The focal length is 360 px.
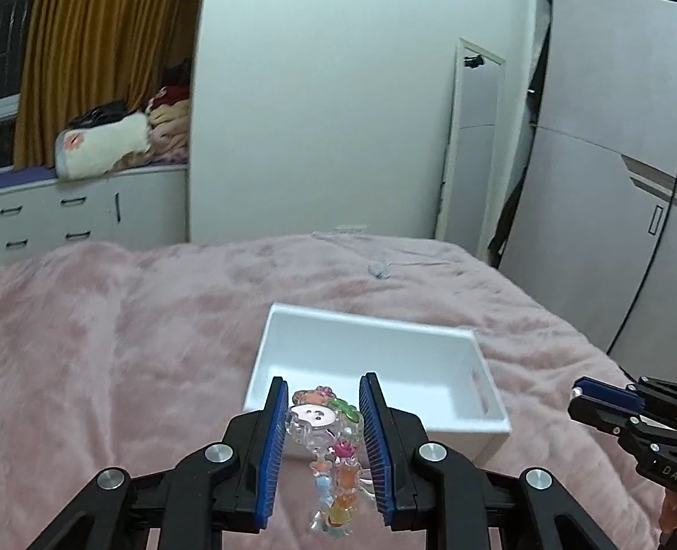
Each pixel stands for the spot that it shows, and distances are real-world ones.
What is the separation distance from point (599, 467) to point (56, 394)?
73.9 centimetres

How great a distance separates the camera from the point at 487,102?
5.457 ft

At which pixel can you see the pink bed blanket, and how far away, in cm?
(54, 350), 35.4 cm

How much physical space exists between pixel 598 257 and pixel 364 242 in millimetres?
1367

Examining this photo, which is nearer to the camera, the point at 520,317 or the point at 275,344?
the point at 275,344

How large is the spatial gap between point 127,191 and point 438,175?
149.1 cm

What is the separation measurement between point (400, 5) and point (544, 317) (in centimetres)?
139.0

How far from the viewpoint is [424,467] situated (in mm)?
72

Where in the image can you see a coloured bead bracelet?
(329, 454)

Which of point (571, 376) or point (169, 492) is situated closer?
point (169, 492)

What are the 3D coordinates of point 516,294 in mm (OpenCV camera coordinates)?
(435, 42, 792)

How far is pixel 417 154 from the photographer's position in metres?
1.618

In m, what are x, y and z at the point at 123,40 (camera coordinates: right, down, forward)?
(-1.158, -1.338, 1.388)

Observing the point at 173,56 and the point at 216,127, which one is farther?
the point at 173,56

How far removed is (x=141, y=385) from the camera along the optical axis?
393mm

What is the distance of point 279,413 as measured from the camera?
100 millimetres

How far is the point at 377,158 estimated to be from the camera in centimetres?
153.3

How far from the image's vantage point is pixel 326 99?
50.86 inches

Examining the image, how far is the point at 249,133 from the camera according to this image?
1206 mm
